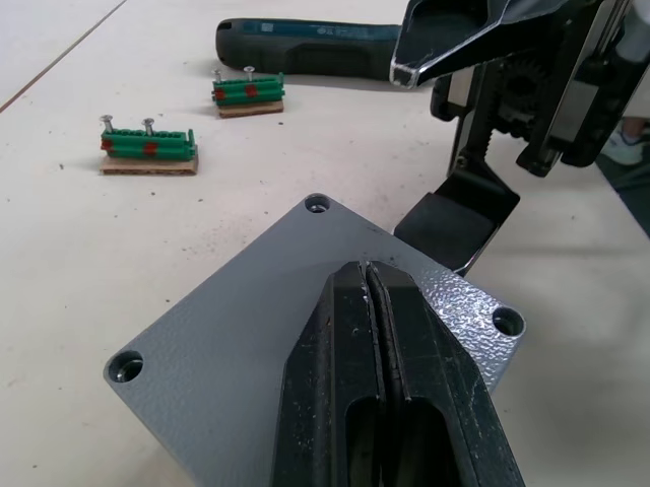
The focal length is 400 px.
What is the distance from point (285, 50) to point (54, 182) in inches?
6.79

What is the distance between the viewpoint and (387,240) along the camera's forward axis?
0.121 metres

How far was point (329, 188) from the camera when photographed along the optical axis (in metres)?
0.218

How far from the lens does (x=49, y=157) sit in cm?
21.7

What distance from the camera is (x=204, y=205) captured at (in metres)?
0.202

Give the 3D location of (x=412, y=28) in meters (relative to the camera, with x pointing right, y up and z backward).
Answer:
(0.018, 0.044, -0.083)

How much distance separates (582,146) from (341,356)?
11.2cm

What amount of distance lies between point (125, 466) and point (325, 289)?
9.2cm

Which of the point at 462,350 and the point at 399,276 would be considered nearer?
the point at 462,350

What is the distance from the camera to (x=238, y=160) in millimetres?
229

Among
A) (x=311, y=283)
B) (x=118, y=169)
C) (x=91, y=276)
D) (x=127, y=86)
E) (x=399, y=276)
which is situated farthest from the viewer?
(x=127, y=86)

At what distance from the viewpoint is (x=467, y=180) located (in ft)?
0.560

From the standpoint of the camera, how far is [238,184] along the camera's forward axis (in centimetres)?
21.5

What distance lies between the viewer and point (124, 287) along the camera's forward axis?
16.5 cm

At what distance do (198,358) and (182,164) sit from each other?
149 millimetres

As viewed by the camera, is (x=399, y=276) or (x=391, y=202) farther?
(x=391, y=202)

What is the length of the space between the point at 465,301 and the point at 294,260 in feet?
0.158

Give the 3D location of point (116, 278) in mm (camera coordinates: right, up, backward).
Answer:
(-88, -16, -168)

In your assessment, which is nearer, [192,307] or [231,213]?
[192,307]

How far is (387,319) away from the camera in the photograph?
7.1cm

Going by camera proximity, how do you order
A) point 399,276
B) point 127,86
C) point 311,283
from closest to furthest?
1. point 399,276
2. point 311,283
3. point 127,86

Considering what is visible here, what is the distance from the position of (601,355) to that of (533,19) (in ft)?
0.440

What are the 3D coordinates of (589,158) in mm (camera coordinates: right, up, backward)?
(86, 26, -128)
